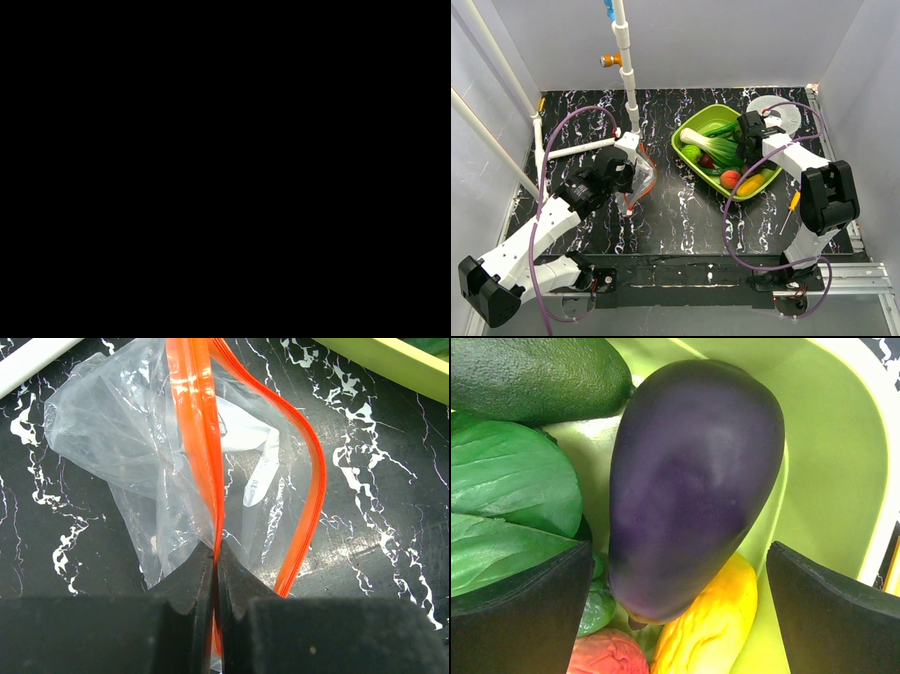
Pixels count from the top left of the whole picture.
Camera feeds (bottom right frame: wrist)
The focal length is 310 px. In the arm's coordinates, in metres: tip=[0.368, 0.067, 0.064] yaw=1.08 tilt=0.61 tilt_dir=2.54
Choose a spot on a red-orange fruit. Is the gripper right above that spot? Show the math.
Red-orange fruit: pixel (605, 655)
Where the gripper would land: (678, 548)
Gap right in the image ≈ -0.040 m
Gap up in the image ≈ -0.060 m
Image right, in the arm's axes = (cos(yaw), sin(yaw)) = (cos(1.08), sin(1.08)) = (0.471, 0.882)
Image up, in the arm's axes = (-sin(yaw), cos(yaw)) = (-0.882, 0.471)
Move = gap right × image right + gap up × image up = -0.040 × (0.471, 0.882) + (-0.060) × (-0.882, 0.471) = (0.034, -0.064) m
Goal = tip + move = (0.368, 0.067) + (0.034, -0.064) = (0.402, 0.003) m
Distance to move = √(0.034² + (-0.064)²) = 0.072 m
Lined up (within 0.02 m)? 0.072 ≥ 0.02, so no
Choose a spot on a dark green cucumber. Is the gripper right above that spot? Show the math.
Dark green cucumber: pixel (512, 376)
Where the gripper would land: (678, 548)
Gap right in the image ≈ -0.065 m
Gap up in the image ≈ 0.077 m
Image right, in the arm's axes = (cos(yaw), sin(yaw)) = (cos(1.08), sin(1.08)) = (0.471, 0.882)
Image up, in the arm's axes = (-sin(yaw), cos(yaw)) = (-0.882, 0.471)
Move = gap right × image right + gap up × image up = -0.065 × (0.471, 0.882) + 0.077 × (-0.882, 0.471) = (-0.099, -0.021) m
Goal = tip + move = (0.368, 0.067) + (-0.099, -0.021) = (0.269, 0.046) m
Distance to move = √((-0.099)² + (-0.021)²) = 0.101 m
Lined up (within 0.02 m)? 0.101 ≥ 0.02, so no
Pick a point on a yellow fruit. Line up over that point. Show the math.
Yellow fruit: pixel (711, 625)
Where the gripper would land: (678, 548)
Gap right in the image ≈ 0.018 m
Gap up in the image ≈ -0.048 m
Image right, in the arm's axes = (cos(yaw), sin(yaw)) = (cos(1.08), sin(1.08)) = (0.471, 0.882)
Image up, in the arm's axes = (-sin(yaw), cos(yaw)) = (-0.882, 0.471)
Move = gap right × image right + gap up × image up = 0.018 × (0.471, 0.882) + (-0.048) × (-0.882, 0.471) = (0.051, -0.007) m
Goal = tip + move = (0.368, 0.067) + (0.051, -0.007) = (0.419, 0.060) m
Distance to move = √(0.051² + (-0.007)²) = 0.051 m
Lined up before the move (within 0.02 m)? 0.051 ≥ 0.02, so no
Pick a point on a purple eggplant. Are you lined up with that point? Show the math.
Purple eggplant: pixel (695, 485)
Where the gripper would land: (678, 548)
Gap right in the image ≈ 0.003 m
Gap up in the image ≈ 0.038 m
Image right, in the arm's axes = (cos(yaw), sin(yaw)) = (cos(1.08), sin(1.08)) = (0.471, 0.882)
Image up, in the arm's axes = (-sin(yaw), cos(yaw)) = (-0.882, 0.471)
Move = gap right × image right + gap up × image up = 0.003 × (0.471, 0.882) + 0.038 × (-0.882, 0.471) = (-0.032, 0.021) m
Goal = tip + move = (0.368, 0.067) + (-0.032, 0.021) = (0.336, 0.088) m
Distance to move = √((-0.032)² + 0.021²) = 0.038 m
Lined up (within 0.02 m)? 0.038 ≥ 0.02, so no
